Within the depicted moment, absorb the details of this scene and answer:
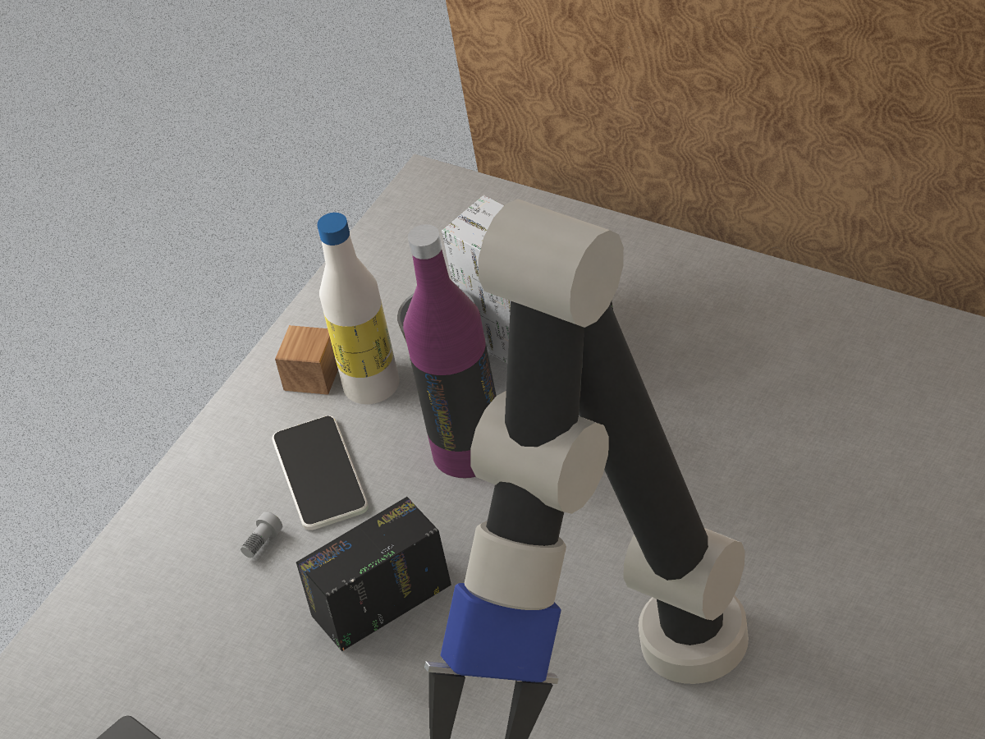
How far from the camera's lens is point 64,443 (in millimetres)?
3808

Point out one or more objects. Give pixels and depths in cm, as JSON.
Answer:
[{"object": "cube", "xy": [306, 360], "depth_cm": 285.4}, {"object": "bottle", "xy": [355, 318], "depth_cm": 277.9}]

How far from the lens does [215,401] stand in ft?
9.521

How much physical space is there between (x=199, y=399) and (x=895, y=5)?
1.396m

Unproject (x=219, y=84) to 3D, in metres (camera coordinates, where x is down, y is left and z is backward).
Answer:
(-0.447, 0.429, -4.315)

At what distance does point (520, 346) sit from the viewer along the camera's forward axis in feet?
6.969

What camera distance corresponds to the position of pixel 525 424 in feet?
7.100

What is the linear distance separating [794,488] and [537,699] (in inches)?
21.16

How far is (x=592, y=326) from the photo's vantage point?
2.134 metres

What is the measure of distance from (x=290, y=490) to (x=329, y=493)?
45 millimetres

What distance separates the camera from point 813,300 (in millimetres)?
2883

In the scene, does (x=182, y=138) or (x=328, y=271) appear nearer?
(x=328, y=271)

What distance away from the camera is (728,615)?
2.561 m

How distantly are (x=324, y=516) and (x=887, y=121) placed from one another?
0.726 meters

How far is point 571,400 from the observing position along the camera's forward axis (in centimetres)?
215.7

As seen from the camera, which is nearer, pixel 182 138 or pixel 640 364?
pixel 640 364

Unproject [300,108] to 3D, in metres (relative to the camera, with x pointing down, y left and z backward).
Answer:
(-0.403, 0.297, -4.247)
